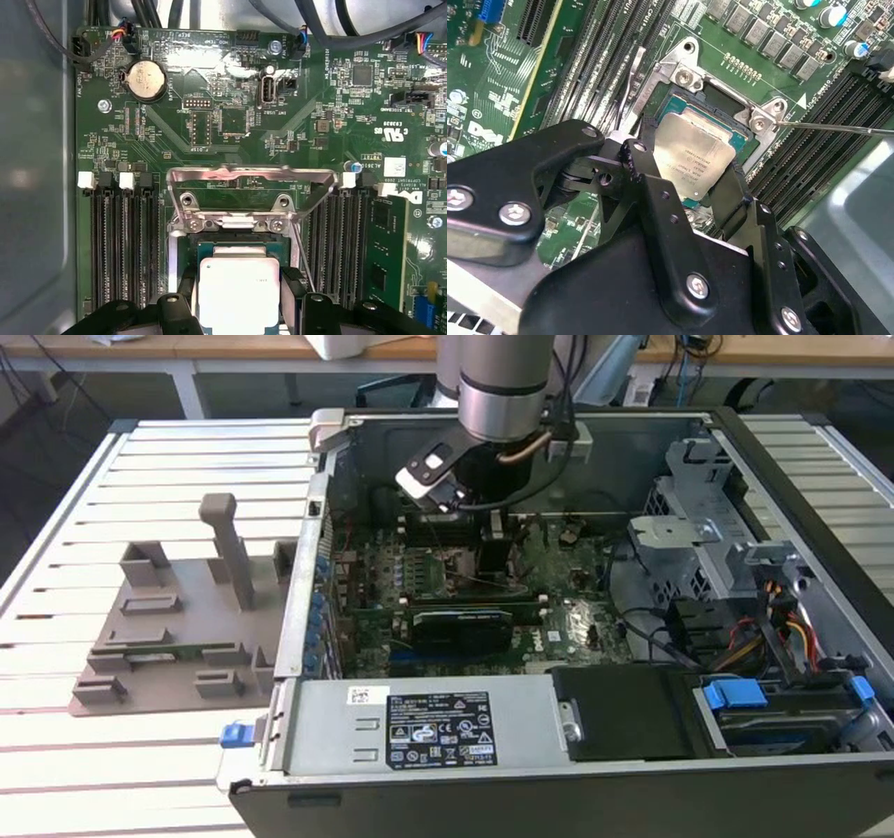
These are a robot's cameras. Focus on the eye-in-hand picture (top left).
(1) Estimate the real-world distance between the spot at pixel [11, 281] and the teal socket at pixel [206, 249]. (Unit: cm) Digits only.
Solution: 8.6
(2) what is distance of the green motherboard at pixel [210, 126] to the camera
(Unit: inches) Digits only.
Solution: 6.2
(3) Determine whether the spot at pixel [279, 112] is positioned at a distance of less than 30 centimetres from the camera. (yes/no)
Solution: Yes
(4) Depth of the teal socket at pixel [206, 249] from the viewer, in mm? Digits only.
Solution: 149
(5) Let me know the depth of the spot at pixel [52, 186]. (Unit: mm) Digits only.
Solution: 139
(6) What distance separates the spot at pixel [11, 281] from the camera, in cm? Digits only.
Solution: 11.0
